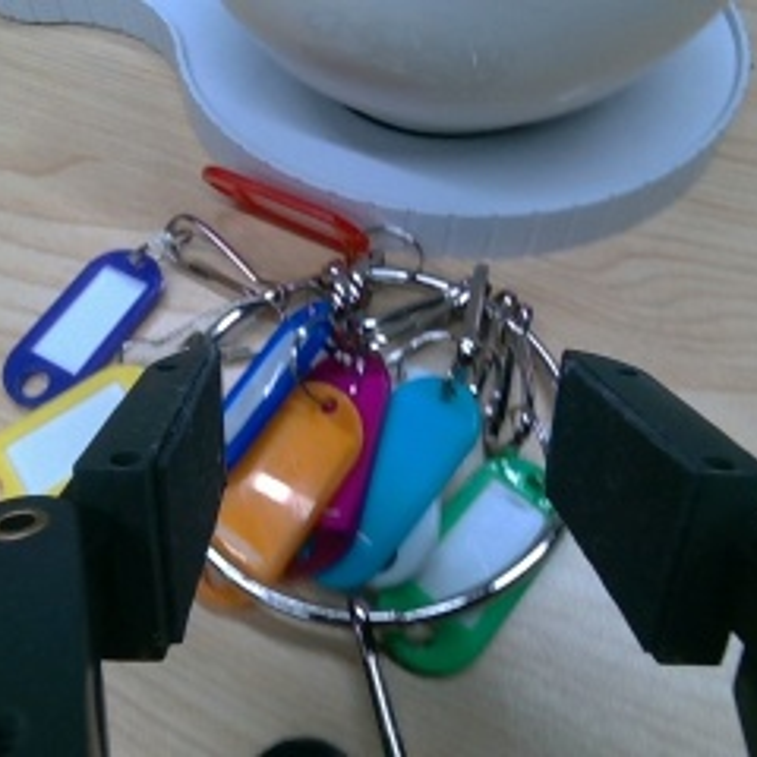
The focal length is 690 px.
Can u tell how long the blue tag near column 80, row 332 is Answer: About 4.7 centimetres.
Measure how far the white peg stand near column 528, row 190 and the blue tag near column 80, row 332 are from each other. Answer: About 11.4 centimetres.
